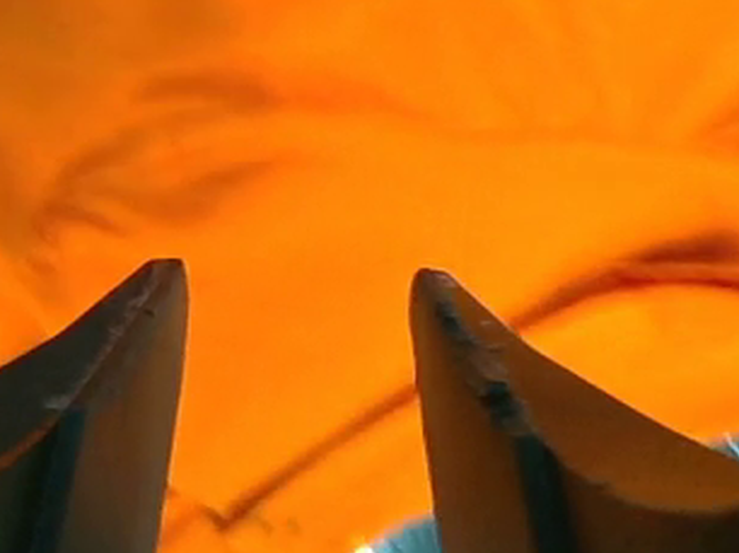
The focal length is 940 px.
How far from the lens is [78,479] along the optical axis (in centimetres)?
8.3

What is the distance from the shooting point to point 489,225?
22.9 centimetres

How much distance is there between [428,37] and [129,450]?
12.2 cm

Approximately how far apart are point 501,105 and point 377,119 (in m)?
0.030

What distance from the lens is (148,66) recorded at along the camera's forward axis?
0.578 feet

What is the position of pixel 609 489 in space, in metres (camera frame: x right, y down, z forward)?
(0.016, 0.014, 0.068)

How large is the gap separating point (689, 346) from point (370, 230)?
0.119 metres

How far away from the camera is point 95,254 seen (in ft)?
0.639

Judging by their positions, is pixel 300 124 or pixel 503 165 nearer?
pixel 300 124

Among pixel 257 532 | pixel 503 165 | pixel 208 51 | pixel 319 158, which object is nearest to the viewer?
pixel 208 51

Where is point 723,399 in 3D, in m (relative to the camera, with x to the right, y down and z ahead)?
(0.109, 0.037, 0.303)

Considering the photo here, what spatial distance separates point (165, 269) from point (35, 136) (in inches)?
2.26

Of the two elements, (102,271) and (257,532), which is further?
(257,532)

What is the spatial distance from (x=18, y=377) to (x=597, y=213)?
0.566 feet

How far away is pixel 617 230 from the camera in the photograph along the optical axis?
0.242 meters

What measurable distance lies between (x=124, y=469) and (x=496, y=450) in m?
0.041

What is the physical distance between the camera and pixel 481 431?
0.327 feet

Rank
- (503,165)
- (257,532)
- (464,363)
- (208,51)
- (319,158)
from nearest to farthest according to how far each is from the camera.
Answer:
(464,363), (208,51), (319,158), (503,165), (257,532)

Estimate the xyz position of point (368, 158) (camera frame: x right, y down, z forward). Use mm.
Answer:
(0, -26, 206)

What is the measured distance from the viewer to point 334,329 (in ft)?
0.757

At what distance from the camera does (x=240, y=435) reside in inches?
9.42

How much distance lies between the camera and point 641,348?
27.6 centimetres

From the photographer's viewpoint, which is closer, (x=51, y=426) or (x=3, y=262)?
(x=51, y=426)
